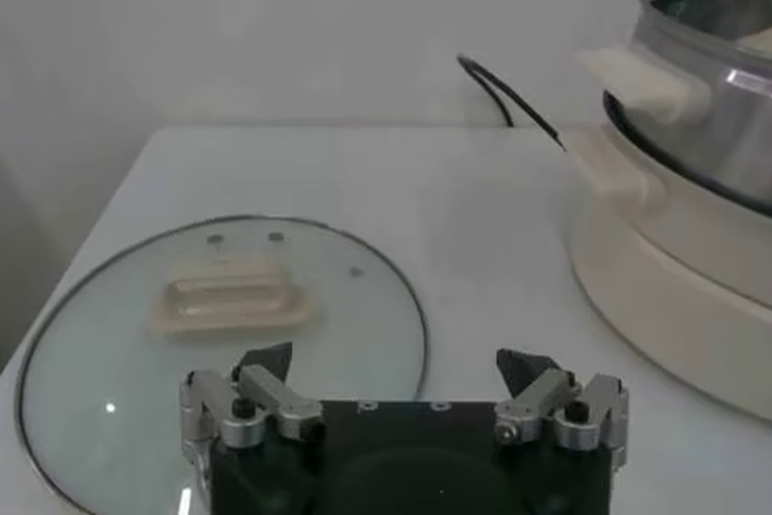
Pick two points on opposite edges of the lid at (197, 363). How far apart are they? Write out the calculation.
Real span ~ 28.2 cm
Opposite edges: (30, 455), (387, 259)
Span in the image = sqrt((387 - 30)**2 + (455 - 259)**2) = 407 px
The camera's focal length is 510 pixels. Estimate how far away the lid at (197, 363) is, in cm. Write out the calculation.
Depth = focal length * real span / span in the image = 510 * 28.2 / 407 = 35.3 cm
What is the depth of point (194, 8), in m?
0.555
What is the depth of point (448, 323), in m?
0.398
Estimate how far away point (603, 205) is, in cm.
38.9
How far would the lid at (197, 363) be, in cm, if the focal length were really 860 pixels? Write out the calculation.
Depth = focal length * real span / span in the image = 860 * 28.2 / 407 = 59.6 cm
